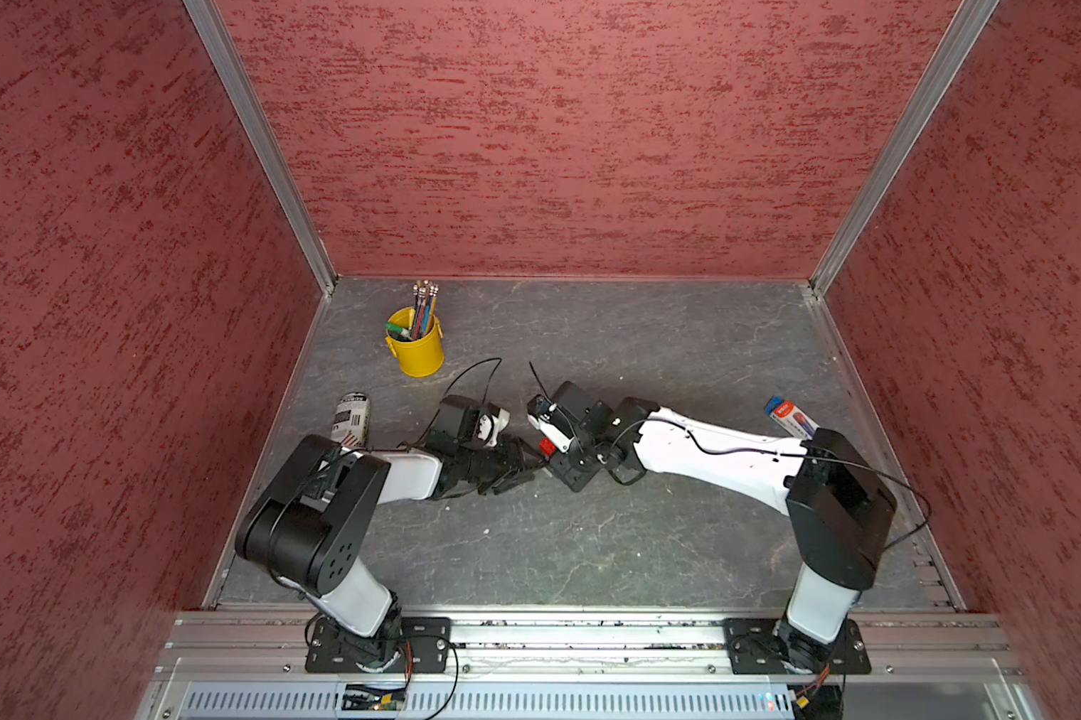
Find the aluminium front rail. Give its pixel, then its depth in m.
(567, 643), 0.768 m
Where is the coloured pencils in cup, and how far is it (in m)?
(425, 293), 0.970 m
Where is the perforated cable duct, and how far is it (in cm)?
(424, 702), 71.7 cm
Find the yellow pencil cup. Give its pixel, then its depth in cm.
(417, 356), 101.0 cm
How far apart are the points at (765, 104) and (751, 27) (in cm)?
14.7
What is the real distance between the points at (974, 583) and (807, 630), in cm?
40.7
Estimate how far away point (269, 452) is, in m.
1.009
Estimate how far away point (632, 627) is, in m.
0.782
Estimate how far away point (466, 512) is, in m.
0.881
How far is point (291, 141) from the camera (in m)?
0.991
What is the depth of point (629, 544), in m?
0.852
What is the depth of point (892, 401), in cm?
101.8
